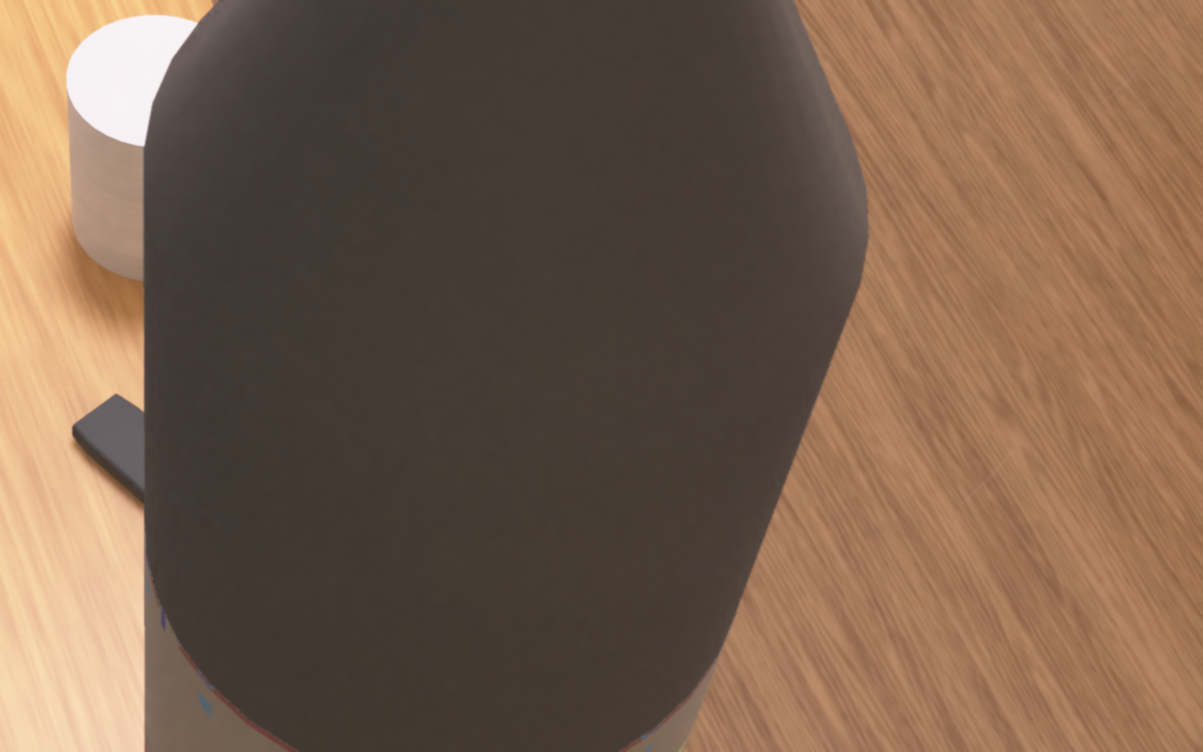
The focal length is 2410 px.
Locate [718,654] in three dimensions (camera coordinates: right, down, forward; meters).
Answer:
(0.017, 0.040, 0.346)

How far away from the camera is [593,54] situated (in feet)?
0.805

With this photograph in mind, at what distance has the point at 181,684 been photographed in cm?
34.2

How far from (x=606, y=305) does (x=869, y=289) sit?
154.3 centimetres

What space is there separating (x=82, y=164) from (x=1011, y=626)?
117.7 centimetres

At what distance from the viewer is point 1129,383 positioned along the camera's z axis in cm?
177.1

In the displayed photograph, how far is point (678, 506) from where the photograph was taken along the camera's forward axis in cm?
28.1

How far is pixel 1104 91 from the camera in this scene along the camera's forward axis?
194.9 centimetres

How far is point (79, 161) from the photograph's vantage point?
542 mm

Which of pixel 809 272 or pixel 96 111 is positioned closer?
pixel 809 272

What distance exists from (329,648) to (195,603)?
2.7 cm

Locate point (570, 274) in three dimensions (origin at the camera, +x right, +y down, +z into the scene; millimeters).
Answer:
(-3, -11, 256)

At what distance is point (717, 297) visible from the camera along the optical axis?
265 millimetres

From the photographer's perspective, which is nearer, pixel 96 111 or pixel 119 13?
pixel 96 111

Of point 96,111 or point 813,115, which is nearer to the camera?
point 813,115

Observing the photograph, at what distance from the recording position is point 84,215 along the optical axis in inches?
21.88

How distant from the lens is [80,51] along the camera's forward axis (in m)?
0.539

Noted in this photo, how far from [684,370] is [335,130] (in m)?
0.046

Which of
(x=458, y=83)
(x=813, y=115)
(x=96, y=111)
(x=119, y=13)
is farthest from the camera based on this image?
(x=119, y=13)

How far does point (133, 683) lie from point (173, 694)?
0.158 metres

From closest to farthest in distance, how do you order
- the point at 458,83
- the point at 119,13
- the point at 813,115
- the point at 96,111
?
the point at 458,83, the point at 813,115, the point at 96,111, the point at 119,13

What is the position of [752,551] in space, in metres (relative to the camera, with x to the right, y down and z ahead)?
(0.020, 0.023, 0.319)
